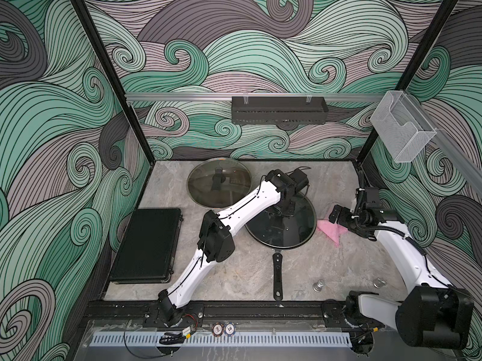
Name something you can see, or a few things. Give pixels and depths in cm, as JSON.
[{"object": "glass lid of brown pan", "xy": [214, 183], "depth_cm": 91.4}, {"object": "round button pair", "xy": [217, 328], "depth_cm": 72.2}, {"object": "black hard case", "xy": [151, 236], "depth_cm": 88.8}]
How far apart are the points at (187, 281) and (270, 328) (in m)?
0.341
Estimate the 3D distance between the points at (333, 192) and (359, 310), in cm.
56.9
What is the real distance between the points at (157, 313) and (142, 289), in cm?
11.2
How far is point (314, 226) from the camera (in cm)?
87.7
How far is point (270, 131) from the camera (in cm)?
113.1
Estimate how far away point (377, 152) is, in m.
1.127
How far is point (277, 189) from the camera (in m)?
0.605
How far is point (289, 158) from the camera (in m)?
1.273
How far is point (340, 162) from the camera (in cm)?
124.0
